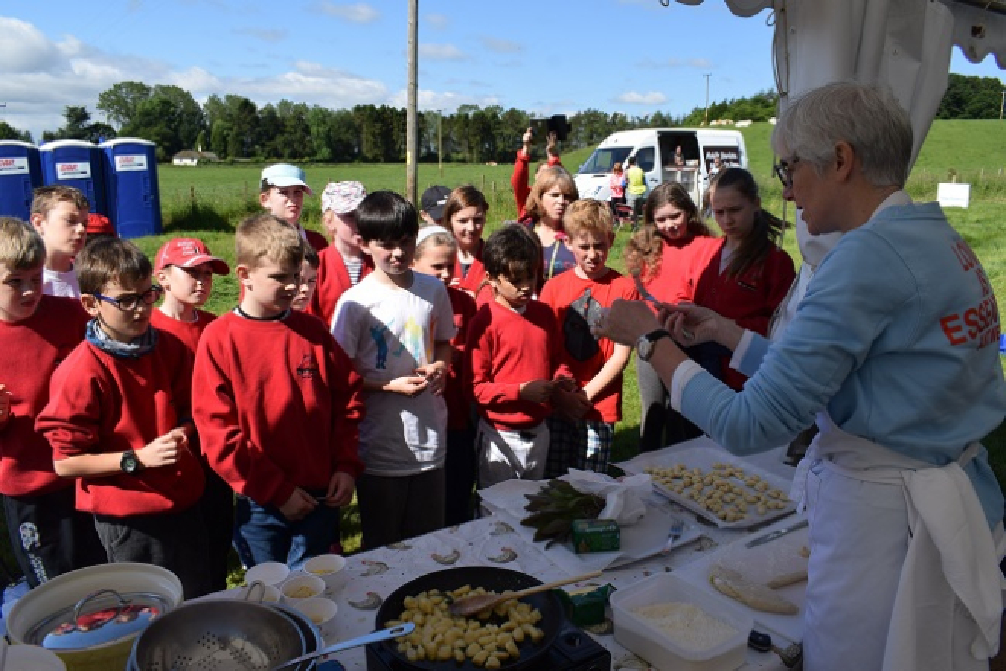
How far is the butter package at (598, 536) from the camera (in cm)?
191.0
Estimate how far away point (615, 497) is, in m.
2.11
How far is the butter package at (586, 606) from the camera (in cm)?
161.2
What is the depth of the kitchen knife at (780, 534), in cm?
203.3
